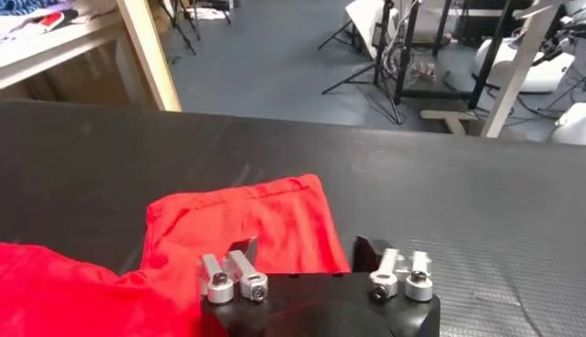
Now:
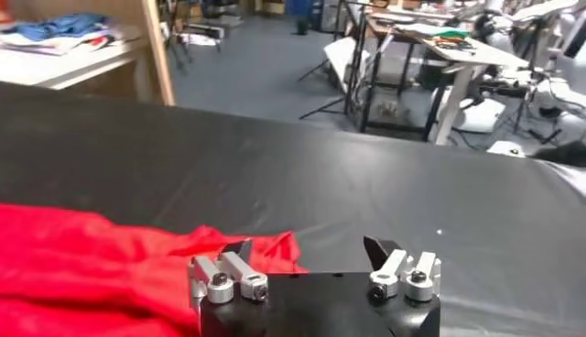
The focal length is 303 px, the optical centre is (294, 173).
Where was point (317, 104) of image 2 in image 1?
[342, 75]
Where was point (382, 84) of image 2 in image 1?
[416, 45]
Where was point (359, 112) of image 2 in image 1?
[392, 80]
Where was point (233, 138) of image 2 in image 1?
[215, 167]
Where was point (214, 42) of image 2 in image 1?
[224, 14]
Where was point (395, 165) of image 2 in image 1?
[540, 209]
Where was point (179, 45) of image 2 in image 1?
[187, 21]
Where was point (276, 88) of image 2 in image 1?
[293, 60]
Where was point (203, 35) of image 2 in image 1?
[211, 8]
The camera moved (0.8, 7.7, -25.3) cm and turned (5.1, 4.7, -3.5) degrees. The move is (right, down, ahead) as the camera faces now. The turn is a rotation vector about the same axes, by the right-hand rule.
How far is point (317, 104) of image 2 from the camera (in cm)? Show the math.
In image 1: (342, 75)
Lens distortion: small
Corrected for the turn = (342, 75) rotated by (-5.1, -4.7, 3.5) degrees = (321, 107)
Shift in x = 321 - 317 = 4 px, too small to triangulate
Depth by eye ≈ 277.8 cm
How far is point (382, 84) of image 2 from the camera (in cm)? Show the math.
In image 1: (416, 45)
Lens distortion: small
Corrected for the turn = (416, 45) rotated by (-5.1, -4.7, 3.5) degrees = (391, 85)
Shift in x = 391 - 382 = 9 px, too small to triangulate
Depth by eye ≈ 325.5 cm
